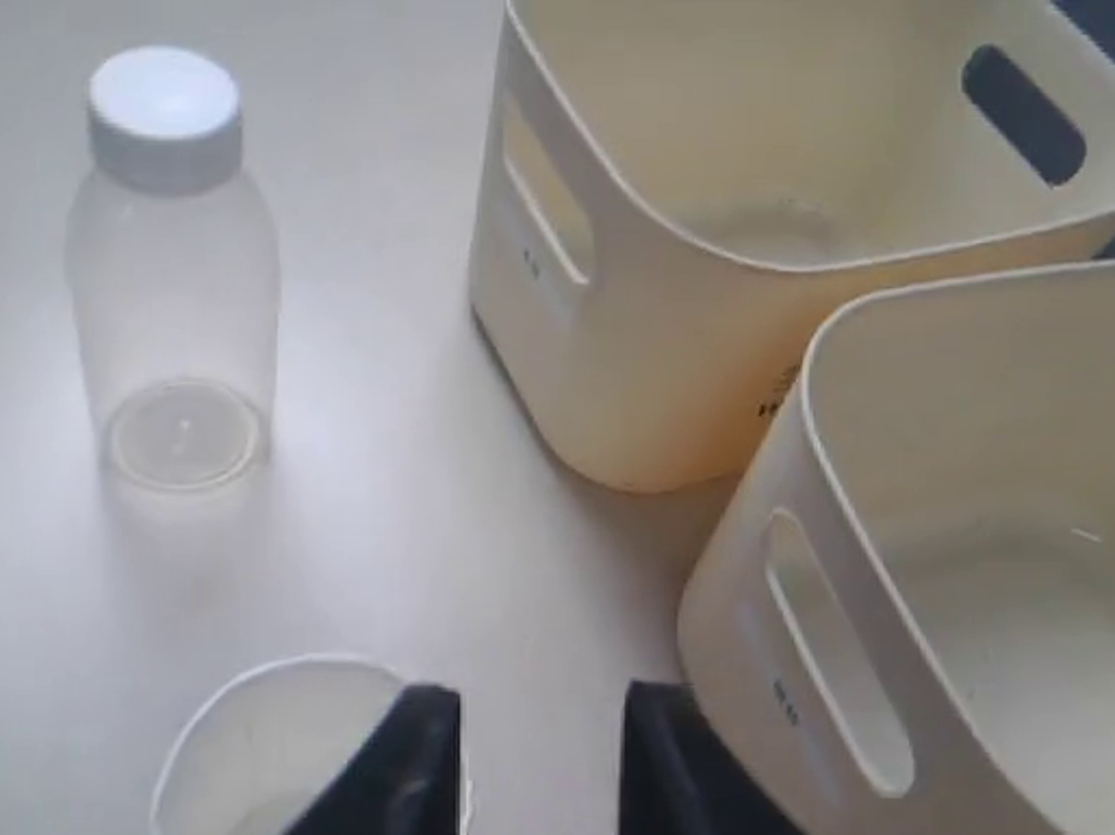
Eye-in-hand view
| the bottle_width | 5.8cm |
